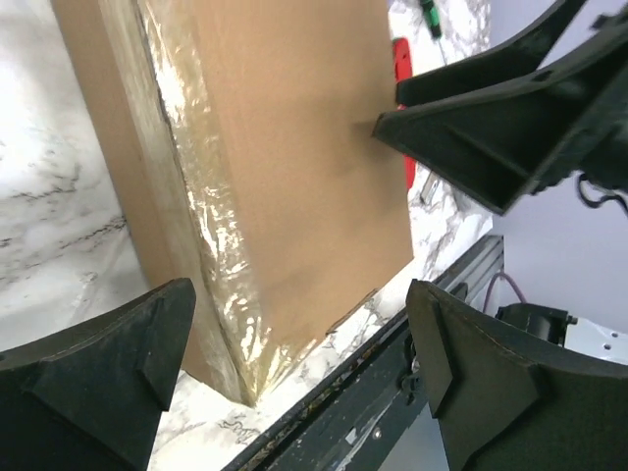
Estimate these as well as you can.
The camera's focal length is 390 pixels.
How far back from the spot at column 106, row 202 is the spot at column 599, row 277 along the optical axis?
475 millimeters
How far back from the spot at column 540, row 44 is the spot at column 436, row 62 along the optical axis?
228 millimeters
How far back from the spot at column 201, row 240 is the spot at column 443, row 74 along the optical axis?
104 millimeters
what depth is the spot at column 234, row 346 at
170 millimeters
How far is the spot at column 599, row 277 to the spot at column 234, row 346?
715 millimeters
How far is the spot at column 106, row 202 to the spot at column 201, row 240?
64 millimeters
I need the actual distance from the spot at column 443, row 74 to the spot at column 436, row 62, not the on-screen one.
239 millimeters
